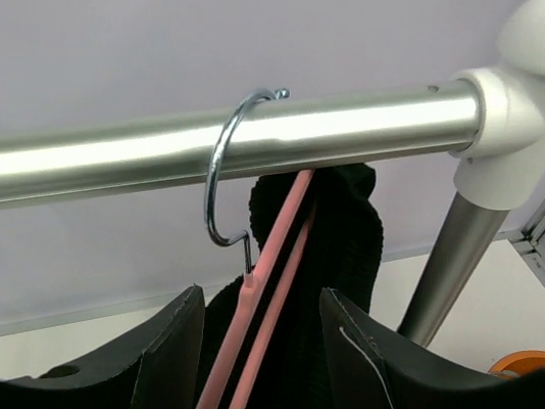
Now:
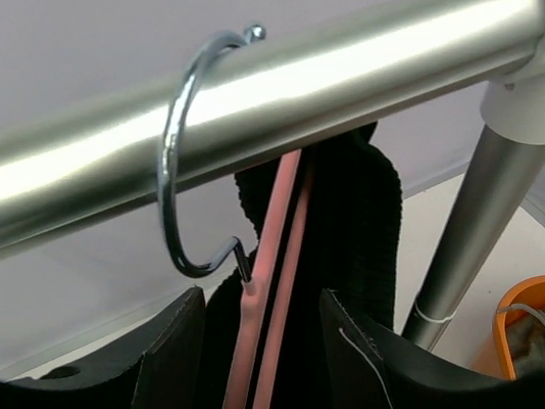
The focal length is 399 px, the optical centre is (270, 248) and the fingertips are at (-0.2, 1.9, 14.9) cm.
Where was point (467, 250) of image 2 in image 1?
[440, 290]
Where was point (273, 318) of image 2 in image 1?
[266, 316]
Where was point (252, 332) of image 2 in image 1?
[244, 319]
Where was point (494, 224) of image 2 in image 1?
[459, 270]
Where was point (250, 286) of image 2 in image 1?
[249, 279]
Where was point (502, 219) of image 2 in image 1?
[465, 268]
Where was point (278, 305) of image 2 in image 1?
[272, 306]
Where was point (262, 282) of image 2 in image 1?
[259, 281]
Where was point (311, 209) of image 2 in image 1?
[311, 236]
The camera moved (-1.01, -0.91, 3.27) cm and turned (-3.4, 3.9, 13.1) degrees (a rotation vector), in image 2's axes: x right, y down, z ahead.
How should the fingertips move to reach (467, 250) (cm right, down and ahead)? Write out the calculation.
Match in image 1: (440, 290)
Lens distortion: small
Corrected for the turn = (440, 290) rotated by (3.4, -3.9, -13.1) degrees = (411, 230)
Disparity in x = 411 - 467 = -56 px
Pixels from centre = 411 - 270 = 141 px
Depth = (focal length * move right - pixels from centre * move ahead) / disparity = (399 * (-1.01) - 141 * 3.27) / (-56) = (-402.99 - 461.07) / (-56) = -864.06 / (-56) = 15.4 cm
Right of the camera = (x - centre x) * depth / focal length = (467 - 270) * 15.4 / 399 = 7.6 cm
Down from the camera = (y - centre y) * depth / focal length = (250 - 248) * 15.4 / 399 = 0.1 cm
From the fingertips = (right, down, depth) - fingertips = (7.6, 0.1, 15.4) - (-0.2, 1.9, 14.9) = (7.8, -1.8, 0.5) cm
Between the fingers? no
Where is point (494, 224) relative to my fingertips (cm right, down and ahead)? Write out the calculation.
Match in image 1: (459, 270)
Lens distortion: small
Corrected for the turn = (459, 270) rotated by (3.4, -3.9, -13.1) degrees = (425, 207)
Disparity in x = 425 - 494 = -69 px
Pixels from centre = 425 - 270 = 155 px
Depth = (focal length * move right - pixels from centre * move ahead) / disparity = (399 * (-1.01) - 155 * 3.27) / (-69) = (-402.99 - 506.85) / (-69) = -909.84 / (-69) = 13.2 cm
Right of the camera = (x - centre x) * depth / focal length = (494 - 270) * 13.2 / 399 = 7.4 cm
Down from the camera = (y - centre y) * depth / focal length = (224 - 248) * 13.2 / 399 = -0.8 cm
From the fingertips = (right, down, depth) - fingertips = (7.4, -0.8, 13.2) - (-0.2, 1.9, 14.9) = (7.6, -2.7, -1.7) cm
Between the fingers? no
